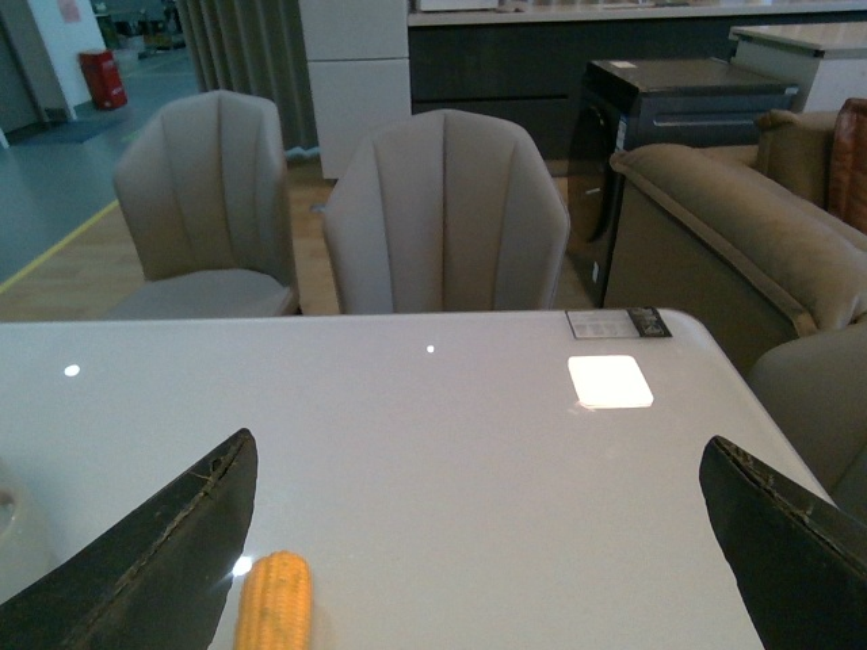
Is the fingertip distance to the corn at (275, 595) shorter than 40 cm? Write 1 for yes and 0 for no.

1

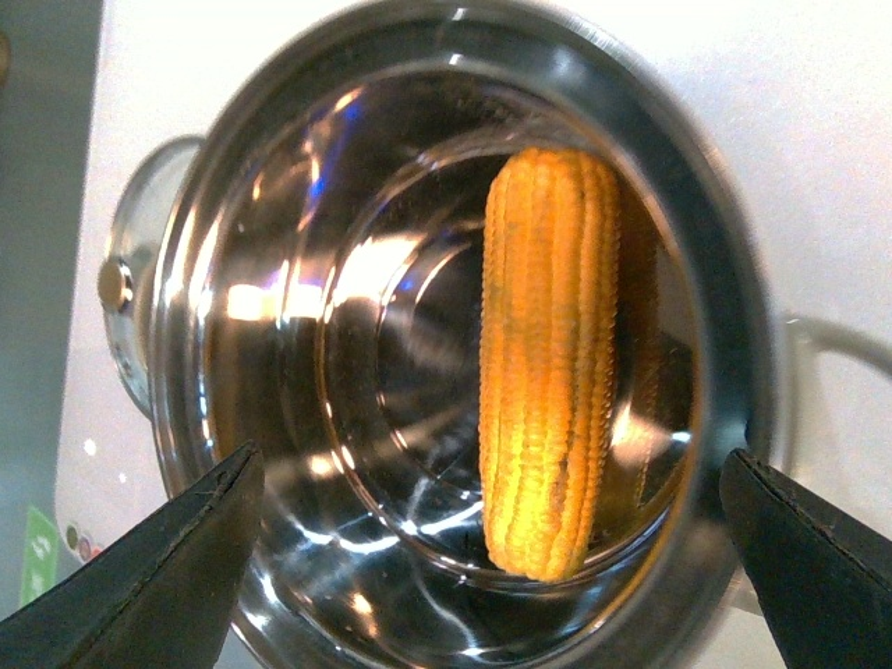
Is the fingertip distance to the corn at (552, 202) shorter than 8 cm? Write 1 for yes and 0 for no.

0

